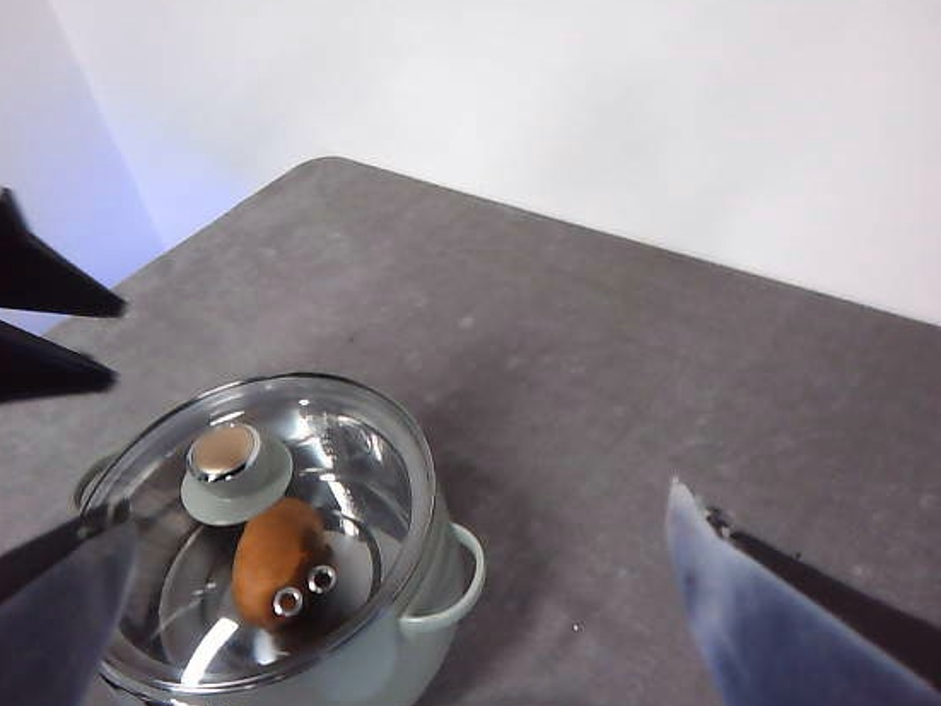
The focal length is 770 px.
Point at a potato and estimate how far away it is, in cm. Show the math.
Pixel: (277, 561)
Edge pixels: (249, 623), (303, 502)
Span in pixels = √((303 - 249)² + (623 - 502)²) = 133 px
Physical span ≈ 8.7 cm
Distance from the camera = focal length · physical span / span in pixels = 770 · 8.7 / 133 = 50.4 cm
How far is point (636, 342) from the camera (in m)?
0.73
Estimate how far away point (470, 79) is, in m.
0.87
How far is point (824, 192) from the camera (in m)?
0.69
